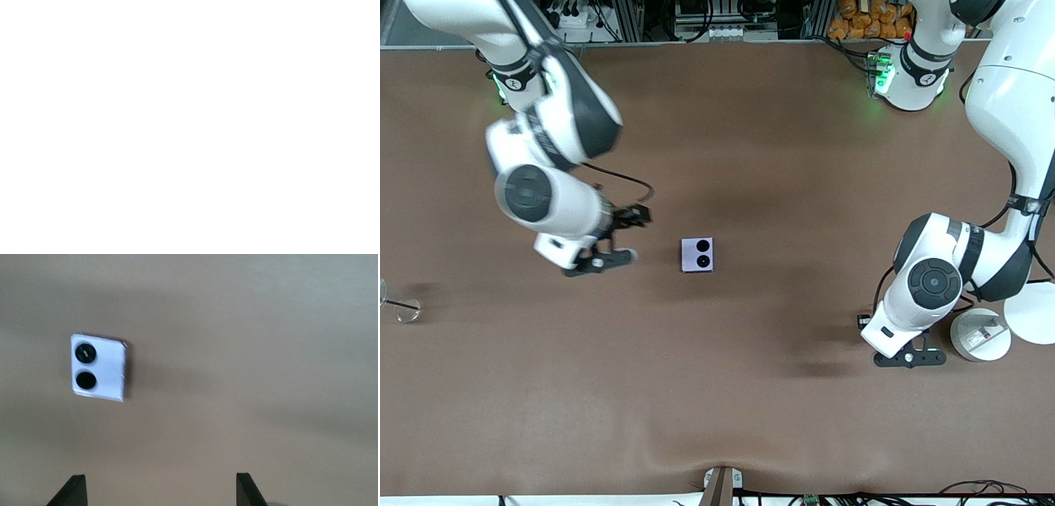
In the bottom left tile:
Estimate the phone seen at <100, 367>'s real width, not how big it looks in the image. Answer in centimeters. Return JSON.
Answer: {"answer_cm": 7.1}
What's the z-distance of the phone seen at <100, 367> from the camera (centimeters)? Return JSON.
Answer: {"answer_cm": 33.1}
